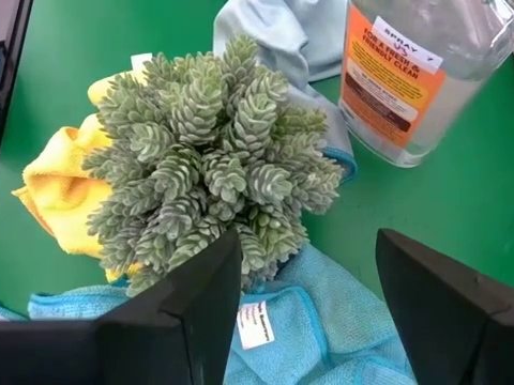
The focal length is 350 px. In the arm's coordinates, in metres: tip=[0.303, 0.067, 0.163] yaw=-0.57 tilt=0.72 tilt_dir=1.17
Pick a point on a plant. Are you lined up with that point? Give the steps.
Plant: pixel (212, 165)
Spot straight below the gripper: (317, 287)
Error right in the picture: about -0.045 m
Error up in the picture: about 0.047 m
Picture right, in the arm's axes = (cos(yaw), sin(yaw)) = (cos(-0.57), sin(-0.57)) = (0.842, -0.540)
Picture up, in the arm's axes = (-sin(yaw), cos(yaw)) = (0.540, 0.842)
Move = error right * picture right + error up * picture up = -0.045 * (0.842, -0.540) + 0.047 * (0.540, 0.842) = (-0.013, 0.064) m
New position = tip + move = (0.303, 0.067) + (-0.013, 0.064) = (0.290, 0.131) m
Distance to move = sqrt((-0.013)^2 + 0.064^2) = 0.065 m
Lined up (within 0.02 m)? 0.065 >= 0.02, so no
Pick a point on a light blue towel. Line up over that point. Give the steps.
Light blue towel: pixel (295, 27)
Spot straight below the gripper: (317, 287)
Error right in the picture: about -0.011 m
Error up in the picture: about 0.202 m
Picture right, in the arm's axes = (cos(yaw), sin(yaw)) = (cos(-0.57), sin(-0.57)) = (0.842, -0.540)
Picture up, in the arm's axes = (-sin(yaw), cos(yaw)) = (0.540, 0.842)
Move = error right * picture right + error up * picture up = -0.011 * (0.842, -0.540) + 0.202 * (0.540, 0.842) = (0.100, 0.176) m
New position = tip + move = (0.303, 0.067) + (0.100, 0.176) = (0.403, 0.243) m
Distance to move = sqrt(0.100^2 + 0.176^2) = 0.202 m
Lined up before the move (within 0.02 m)? 0.202 >= 0.02, so no
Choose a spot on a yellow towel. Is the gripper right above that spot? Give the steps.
Yellow towel: pixel (62, 194)
Spot straight below the gripper: (317, 287)
Error right in the picture: about -0.185 m
Error up in the picture: about 0.064 m
Picture right, in the arm's axes = (cos(yaw), sin(yaw)) = (cos(-0.57), sin(-0.57)) = (0.842, -0.540)
Picture up, in the arm's axes = (-sin(yaw), cos(yaw)) = (0.540, 0.842)
Move = error right * picture right + error up * picture up = -0.185 * (0.842, -0.540) + 0.064 * (0.540, 0.842) = (-0.121, 0.154) m
New position = tip + move = (0.303, 0.067) + (-0.121, 0.154) = (0.182, 0.221) m
Distance to move = sqrt((-0.121)^2 + 0.154^2) = 0.196 m
Lined up (within 0.02 m)? 0.196 >= 0.02, so no
